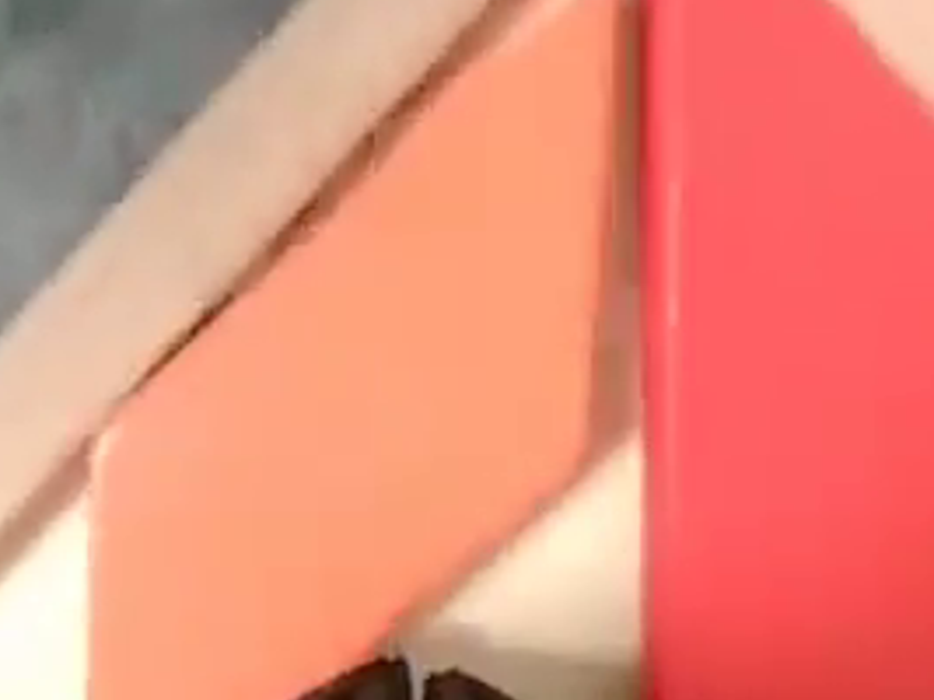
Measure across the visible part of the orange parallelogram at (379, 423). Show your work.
True span ≈ 2.8 cm
Edge pixels: (243, 287), (500, 544)
Span in the image = √((500 - 243)² + (544 - 287)²) = 363 px
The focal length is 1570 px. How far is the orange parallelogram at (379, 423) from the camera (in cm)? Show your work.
Distance = focal length · true span / span in the image = 1570 · 2.8 / 363 = 12.1 cm
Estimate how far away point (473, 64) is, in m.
0.115
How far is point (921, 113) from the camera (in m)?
0.111
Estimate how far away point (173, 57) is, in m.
0.117
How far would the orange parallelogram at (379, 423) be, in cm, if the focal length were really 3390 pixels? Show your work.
Distance = focal length · true span / span in the image = 3390 · 2.8 / 363 = 26.1 cm
